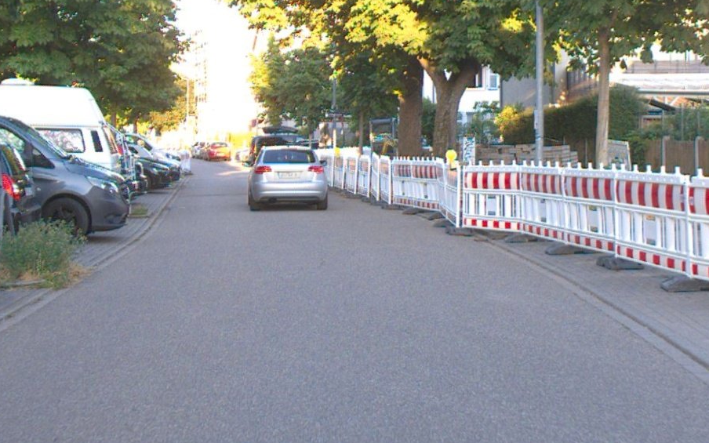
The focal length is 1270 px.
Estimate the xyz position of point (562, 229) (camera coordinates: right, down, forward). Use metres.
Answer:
(2.84, 0.10, 17.25)

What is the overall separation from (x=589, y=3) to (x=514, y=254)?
214 inches

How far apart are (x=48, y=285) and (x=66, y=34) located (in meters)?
14.2

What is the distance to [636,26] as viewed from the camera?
2044 centimetres

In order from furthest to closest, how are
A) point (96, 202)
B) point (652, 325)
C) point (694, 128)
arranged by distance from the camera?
point (694, 128)
point (96, 202)
point (652, 325)

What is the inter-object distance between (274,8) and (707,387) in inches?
1151

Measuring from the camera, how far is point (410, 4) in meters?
36.3

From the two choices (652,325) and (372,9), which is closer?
(652,325)

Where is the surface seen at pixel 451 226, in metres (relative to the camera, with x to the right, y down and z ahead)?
(1.65, 0.08, 21.48)

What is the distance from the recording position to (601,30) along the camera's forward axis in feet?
69.2

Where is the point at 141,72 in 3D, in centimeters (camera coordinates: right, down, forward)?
(-738, -493, 4399)

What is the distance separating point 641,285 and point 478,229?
27.4ft

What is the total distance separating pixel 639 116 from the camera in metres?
36.2

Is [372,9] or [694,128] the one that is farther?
[372,9]

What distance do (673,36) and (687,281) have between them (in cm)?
1060

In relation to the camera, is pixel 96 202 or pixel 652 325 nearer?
pixel 652 325

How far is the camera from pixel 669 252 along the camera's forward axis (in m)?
13.3

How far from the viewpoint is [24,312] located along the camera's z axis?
11.4 meters

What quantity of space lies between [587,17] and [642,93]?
2290 centimetres

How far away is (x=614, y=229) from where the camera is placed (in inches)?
604

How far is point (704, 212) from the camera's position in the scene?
12529 mm

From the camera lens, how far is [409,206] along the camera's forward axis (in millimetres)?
27484

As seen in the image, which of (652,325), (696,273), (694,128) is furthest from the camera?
(694,128)
